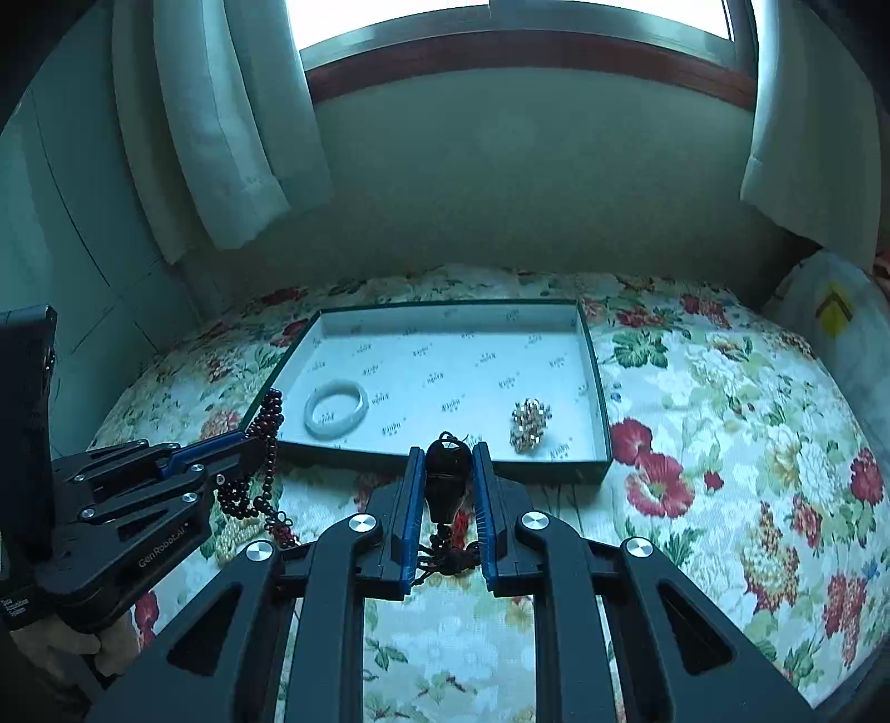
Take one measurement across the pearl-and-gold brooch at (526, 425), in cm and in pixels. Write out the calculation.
Physical size ≈ 3.0 cm
Edges: (511, 420), (544, 432)
Size in pixels = √((544 − 511)² + (432 − 420)²) = 35 px
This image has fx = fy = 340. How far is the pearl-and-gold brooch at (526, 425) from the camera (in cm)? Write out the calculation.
Distance = focal length × physical size / size in pixels = 340 × 3.0 / 35 = 29.1 cm
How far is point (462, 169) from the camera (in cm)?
49.4
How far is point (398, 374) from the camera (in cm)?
36.5
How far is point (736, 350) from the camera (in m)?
0.315
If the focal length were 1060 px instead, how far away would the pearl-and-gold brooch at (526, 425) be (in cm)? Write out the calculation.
Distance = focal length × physical size / size in pixels = 1060 × 3.0 / 35 = 90.9 cm
